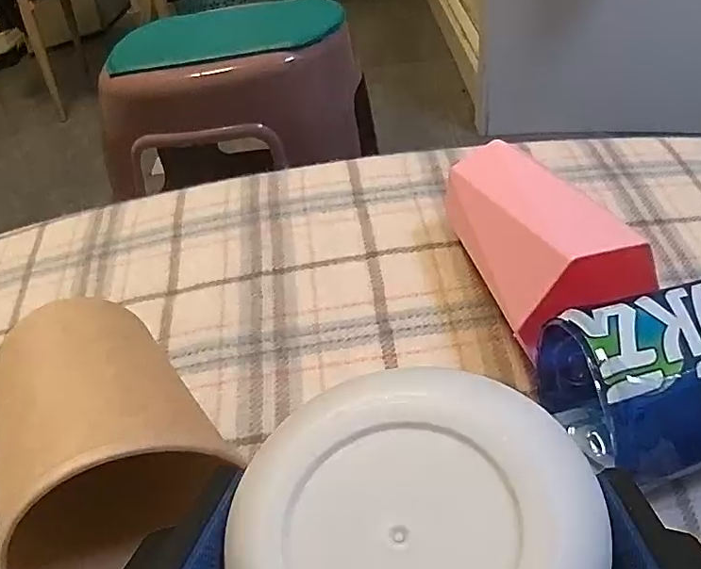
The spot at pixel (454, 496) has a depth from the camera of 8.5 cm.
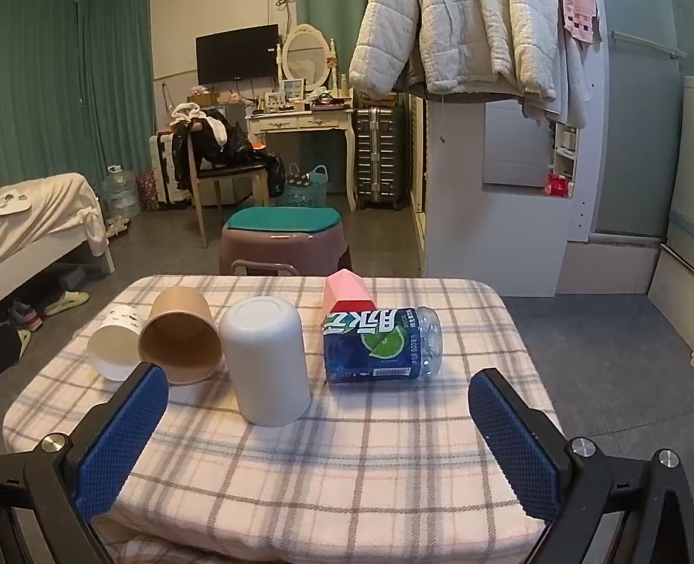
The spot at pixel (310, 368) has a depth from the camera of 37.6 cm.
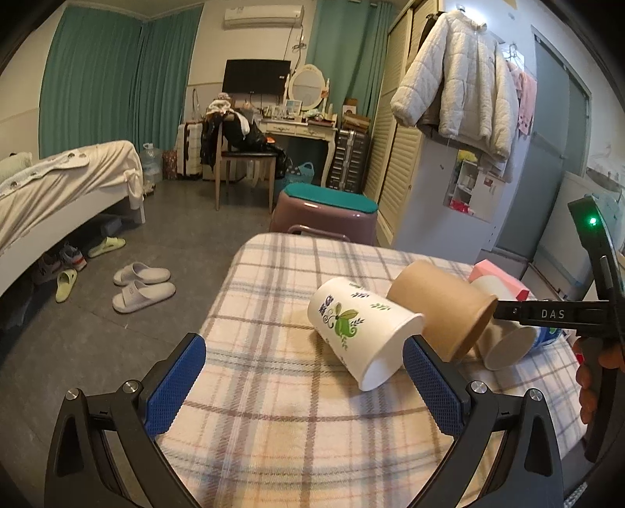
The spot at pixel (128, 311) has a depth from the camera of 77.3 cm.
